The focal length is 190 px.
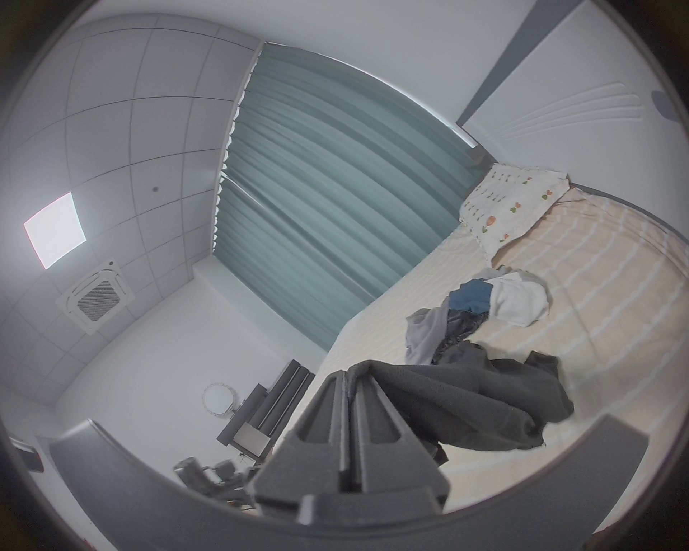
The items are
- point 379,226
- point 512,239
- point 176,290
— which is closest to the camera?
point 512,239

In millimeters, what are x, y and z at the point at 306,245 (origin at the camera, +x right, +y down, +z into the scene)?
(-425, -352, 2116)

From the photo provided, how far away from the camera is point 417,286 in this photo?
1.12 metres

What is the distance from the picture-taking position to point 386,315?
4.001 feet

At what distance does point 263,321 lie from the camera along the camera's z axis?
294.9 centimetres

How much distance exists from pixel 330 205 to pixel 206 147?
5.473 feet

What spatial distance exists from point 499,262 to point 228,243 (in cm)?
330.4

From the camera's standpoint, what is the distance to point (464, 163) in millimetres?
1135

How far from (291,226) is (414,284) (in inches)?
59.70

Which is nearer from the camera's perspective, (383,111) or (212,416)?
(383,111)

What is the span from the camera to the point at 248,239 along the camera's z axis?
2.48m

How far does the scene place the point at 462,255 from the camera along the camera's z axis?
0.84 metres

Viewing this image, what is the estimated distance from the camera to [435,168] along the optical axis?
124.3 cm

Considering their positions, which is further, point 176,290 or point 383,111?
point 176,290

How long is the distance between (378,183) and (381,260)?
2.457 ft

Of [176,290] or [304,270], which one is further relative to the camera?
[176,290]

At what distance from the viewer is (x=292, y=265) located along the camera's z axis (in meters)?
2.39

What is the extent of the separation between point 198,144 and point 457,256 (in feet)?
8.67

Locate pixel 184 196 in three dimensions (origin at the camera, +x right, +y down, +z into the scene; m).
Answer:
(-1.989, -0.996, 1.771)

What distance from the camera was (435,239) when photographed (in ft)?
5.00

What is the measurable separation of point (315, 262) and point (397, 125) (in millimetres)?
1628

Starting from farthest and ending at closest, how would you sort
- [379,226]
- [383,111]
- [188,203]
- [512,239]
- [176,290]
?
1. [176,290]
2. [188,203]
3. [379,226]
4. [383,111]
5. [512,239]

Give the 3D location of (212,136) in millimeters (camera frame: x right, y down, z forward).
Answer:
(-1501, -1587, 1524)
